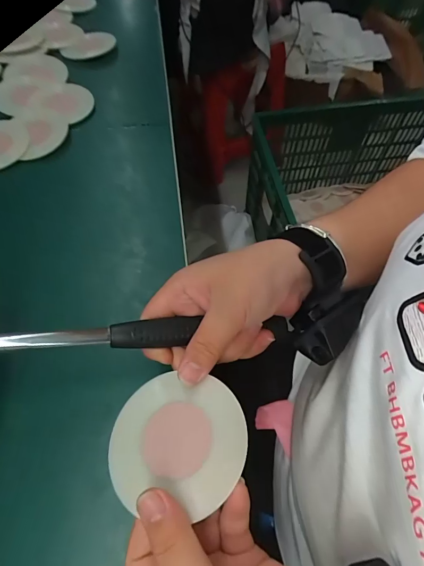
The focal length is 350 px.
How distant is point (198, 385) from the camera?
233 millimetres

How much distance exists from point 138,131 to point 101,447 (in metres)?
0.379

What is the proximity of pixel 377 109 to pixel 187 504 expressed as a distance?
3.905 ft

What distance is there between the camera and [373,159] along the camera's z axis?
1.188 meters

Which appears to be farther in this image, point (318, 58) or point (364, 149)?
point (318, 58)

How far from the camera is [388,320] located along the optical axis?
19.7 cm

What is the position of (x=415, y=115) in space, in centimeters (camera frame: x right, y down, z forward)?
(61.2, -50.3, 104.4)

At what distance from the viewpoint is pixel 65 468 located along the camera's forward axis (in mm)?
257

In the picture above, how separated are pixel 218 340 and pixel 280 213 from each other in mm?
730

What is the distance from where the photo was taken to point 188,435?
0.216m

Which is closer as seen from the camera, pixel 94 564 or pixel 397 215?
pixel 94 564

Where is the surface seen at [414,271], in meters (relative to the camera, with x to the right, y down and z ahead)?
(0.113, -0.007, 0.193)

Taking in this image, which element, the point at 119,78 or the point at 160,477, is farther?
the point at 119,78

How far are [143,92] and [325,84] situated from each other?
1.195 meters

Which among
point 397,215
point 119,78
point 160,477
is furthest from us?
point 119,78

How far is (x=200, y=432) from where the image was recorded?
216mm

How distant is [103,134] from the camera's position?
0.452 metres

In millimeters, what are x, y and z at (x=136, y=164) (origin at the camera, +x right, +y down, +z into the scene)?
(-91, -144, 421)

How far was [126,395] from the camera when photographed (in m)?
0.282

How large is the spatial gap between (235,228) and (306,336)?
876 millimetres

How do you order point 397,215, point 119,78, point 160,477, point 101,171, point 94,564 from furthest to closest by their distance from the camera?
1. point 119,78
2. point 101,171
3. point 397,215
4. point 94,564
5. point 160,477

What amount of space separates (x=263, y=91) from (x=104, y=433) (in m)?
1.209

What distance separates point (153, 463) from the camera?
210mm
